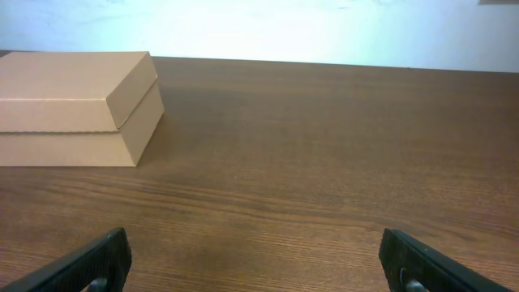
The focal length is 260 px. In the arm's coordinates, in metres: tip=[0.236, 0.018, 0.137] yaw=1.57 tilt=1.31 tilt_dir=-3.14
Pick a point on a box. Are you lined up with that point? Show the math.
Box: at (82, 109)
Spot straight below the gripper: below the image
Gap right in the image ≈ -0.187 m
Gap up in the image ≈ 0.185 m
Image right, in the arm's axes = (cos(yaw), sin(yaw)) = (cos(1.57), sin(1.57)) = (0.001, 1.000)
Image up, in the arm's axes = (-sin(yaw), cos(yaw)) = (-1.000, 0.001)
Move = gap right * image right + gap up * image up = -0.187 * (0.001, 1.000) + 0.185 * (-1.000, 0.001) = (-0.185, -0.187) m
New position = tip + move = (0.236, 0.018) + (-0.185, -0.187) = (0.051, -0.169) m
Length of the move = sqrt((-0.185)^2 + (-0.187)^2) = 0.263 m
Lined up (within 0.02 m)? 0.263 >= 0.02, so no
